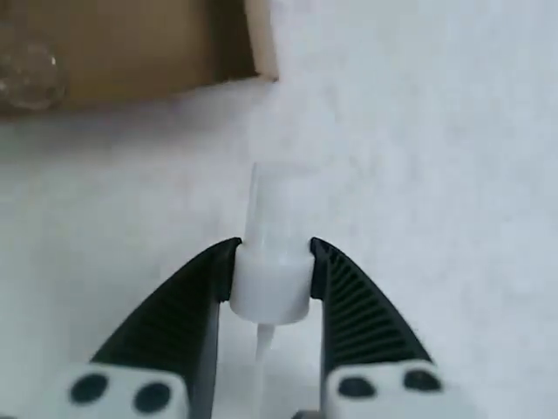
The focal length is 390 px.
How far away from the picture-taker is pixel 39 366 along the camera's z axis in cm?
23.9

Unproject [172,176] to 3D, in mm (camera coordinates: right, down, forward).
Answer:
(-60, -17, 208)

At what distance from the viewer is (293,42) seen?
19.4 cm

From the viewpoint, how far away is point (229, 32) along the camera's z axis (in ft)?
0.617

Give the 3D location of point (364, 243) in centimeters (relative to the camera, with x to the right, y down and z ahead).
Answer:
(4.2, 1.8, 21.3)

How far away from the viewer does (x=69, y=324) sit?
0.759 feet

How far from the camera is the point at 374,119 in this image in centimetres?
19.8

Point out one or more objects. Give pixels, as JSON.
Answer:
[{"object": "thin tube", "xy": [261, 342]}]

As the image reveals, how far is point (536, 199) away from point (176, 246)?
19.2 cm

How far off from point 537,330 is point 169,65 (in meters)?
0.244

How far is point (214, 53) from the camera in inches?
7.51

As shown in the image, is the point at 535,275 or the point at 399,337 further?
the point at 535,275

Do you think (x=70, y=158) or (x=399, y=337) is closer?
(x=399, y=337)

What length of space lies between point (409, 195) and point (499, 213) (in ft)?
0.156

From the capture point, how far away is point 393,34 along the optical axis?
19.0 cm

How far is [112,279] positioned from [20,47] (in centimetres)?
12.8

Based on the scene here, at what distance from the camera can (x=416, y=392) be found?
7.5 centimetres
